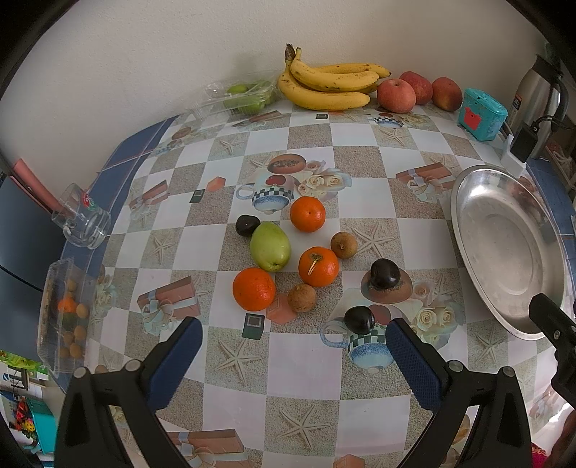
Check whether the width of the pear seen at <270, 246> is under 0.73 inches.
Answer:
nope
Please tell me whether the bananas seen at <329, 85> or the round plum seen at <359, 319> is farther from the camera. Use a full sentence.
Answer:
Looking at the bananas seen at <329, 85> and the round plum seen at <359, 319>, the one further back is the bananas.
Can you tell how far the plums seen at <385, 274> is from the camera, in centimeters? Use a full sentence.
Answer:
Along the camera's viewing axis, the plums seen at <385, 274> is 18.8 centimeters out.
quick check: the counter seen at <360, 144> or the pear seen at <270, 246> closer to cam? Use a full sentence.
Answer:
Of the counter seen at <360, 144> and the pear seen at <270, 246>, the camera is closer to the pear.
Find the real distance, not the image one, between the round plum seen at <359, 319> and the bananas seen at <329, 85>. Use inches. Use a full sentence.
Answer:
The real-world distance between the round plum seen at <359, 319> and the bananas seen at <329, 85> is approximately 14.6 inches.
